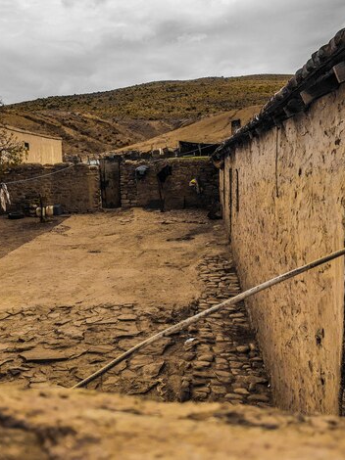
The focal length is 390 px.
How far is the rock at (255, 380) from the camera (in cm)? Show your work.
Edge pixels: (242, 378), (267, 380)
True size ≈ 30.3 cm
Size in the image = sqrt((267 - 242)^2 + (380 - 378)^2) = 25 px
Distance from the camera = focal length * true size / size in the image = 390 * 30.3 / 25 = 472.7 cm
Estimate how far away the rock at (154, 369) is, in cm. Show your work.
Edge pixels: (142, 372), (163, 368)
True size ≈ 28.2 cm
Size in the image = sqrt((163 - 142)^2 + (372 - 368)^2) = 21 px
Distance from the camera = focal length * true size / size in the image = 390 * 28.2 / 21 = 523.7 cm
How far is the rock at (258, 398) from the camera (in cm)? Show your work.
Edge pixels: (247, 397), (269, 399)
True size ≈ 24.7 cm
Size in the image = sqrt((269 - 247)^2 + (399 - 397)^2) = 22 px
Distance from the camera = focal length * true size / size in the image = 390 * 24.7 / 22 = 437.9 cm
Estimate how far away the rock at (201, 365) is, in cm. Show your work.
Edge pixels: (192, 365), (211, 365)
True size ≈ 24.7 cm
Size in the image = 211 - 192 = 19 px
Distance from the camera = focal length * true size / size in the image = 390 * 24.7 / 19 = 507.0 cm
